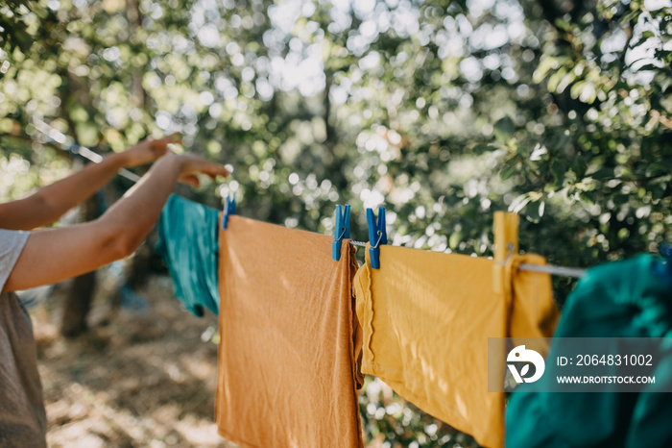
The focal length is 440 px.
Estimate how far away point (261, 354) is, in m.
0.768
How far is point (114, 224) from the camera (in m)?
0.618
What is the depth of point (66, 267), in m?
0.605
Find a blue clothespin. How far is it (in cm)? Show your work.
Location: (376, 236)
Edge pixels: (375, 268), (378, 207)
Size in pixels = sqrt((378 - 375)^2 + (268 - 207)^2) = 61 px
True size ≈ 8.1 cm
Depth = focal length * true size / size in pixels = 440 * 8.1 / 61 = 58.4 cm
